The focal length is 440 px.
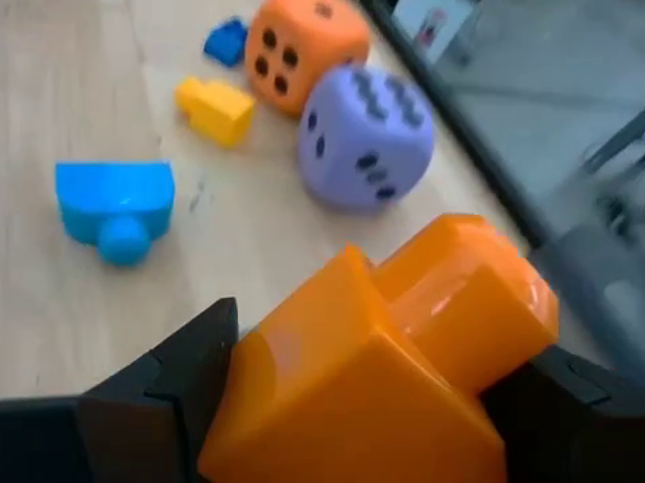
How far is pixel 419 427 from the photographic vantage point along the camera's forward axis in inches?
2.66

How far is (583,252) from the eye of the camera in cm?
30.2

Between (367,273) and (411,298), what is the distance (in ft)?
0.043

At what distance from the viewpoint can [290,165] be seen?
0.346m

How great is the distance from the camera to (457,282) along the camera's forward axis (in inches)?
2.69

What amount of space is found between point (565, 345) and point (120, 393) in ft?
1.145

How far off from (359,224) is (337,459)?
0.271 meters

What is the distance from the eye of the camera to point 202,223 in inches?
11.14

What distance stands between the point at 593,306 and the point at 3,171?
0.399m

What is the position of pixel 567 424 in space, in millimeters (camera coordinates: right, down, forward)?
(36, 27, 65)

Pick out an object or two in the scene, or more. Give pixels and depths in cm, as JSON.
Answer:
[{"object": "small dark-blue block", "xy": [225, 39], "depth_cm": 38.6}, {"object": "orange block", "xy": [390, 362], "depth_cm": 6.4}, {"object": "small yellow block", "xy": [214, 109], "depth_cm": 31.2}]

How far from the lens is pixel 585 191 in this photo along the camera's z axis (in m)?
2.311

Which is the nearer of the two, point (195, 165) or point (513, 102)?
point (195, 165)

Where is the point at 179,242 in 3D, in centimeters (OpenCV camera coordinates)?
(-9.0, 0.0, 26.8)

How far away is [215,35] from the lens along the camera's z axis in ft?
1.267

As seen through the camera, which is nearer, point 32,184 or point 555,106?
point 32,184

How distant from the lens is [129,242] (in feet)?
0.754

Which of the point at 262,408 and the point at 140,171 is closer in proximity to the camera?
the point at 262,408
